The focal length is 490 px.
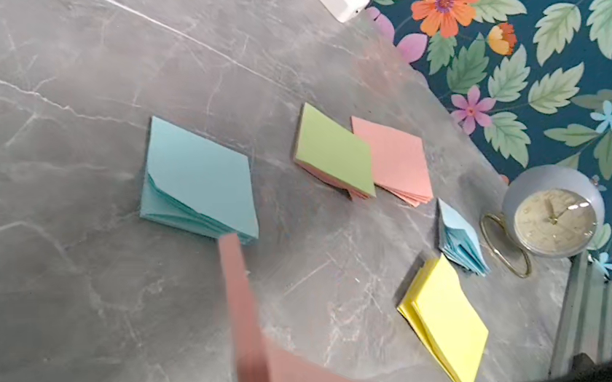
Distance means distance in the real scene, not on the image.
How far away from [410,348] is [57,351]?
24.6 centimetres

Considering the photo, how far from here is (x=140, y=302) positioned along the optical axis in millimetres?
247

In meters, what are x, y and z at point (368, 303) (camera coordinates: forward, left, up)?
(0.361, -0.042, -0.077)

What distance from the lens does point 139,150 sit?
0.298m

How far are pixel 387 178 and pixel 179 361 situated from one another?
0.274 meters

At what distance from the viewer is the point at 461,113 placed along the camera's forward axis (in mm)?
729

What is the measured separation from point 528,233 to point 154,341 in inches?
16.54

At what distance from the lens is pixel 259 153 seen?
37.3 cm

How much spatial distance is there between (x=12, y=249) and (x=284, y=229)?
176 mm

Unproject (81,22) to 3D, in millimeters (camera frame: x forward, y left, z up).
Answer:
(324, 157, 109)

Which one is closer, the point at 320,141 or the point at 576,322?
the point at 320,141

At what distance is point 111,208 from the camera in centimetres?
26.4

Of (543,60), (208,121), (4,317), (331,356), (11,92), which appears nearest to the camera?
(4,317)

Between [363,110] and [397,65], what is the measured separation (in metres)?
0.157

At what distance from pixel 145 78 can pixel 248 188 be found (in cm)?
10.3

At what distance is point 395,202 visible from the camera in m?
0.460

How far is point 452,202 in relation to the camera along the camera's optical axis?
0.534 m

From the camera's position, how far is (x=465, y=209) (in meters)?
0.541

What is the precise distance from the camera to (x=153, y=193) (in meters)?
0.284

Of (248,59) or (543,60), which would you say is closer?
(248,59)

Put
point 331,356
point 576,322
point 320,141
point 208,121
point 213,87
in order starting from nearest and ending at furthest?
point 331,356 → point 208,121 → point 213,87 → point 320,141 → point 576,322

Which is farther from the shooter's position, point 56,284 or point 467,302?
point 467,302

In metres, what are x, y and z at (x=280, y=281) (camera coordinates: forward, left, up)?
(0.317, 0.019, -0.055)
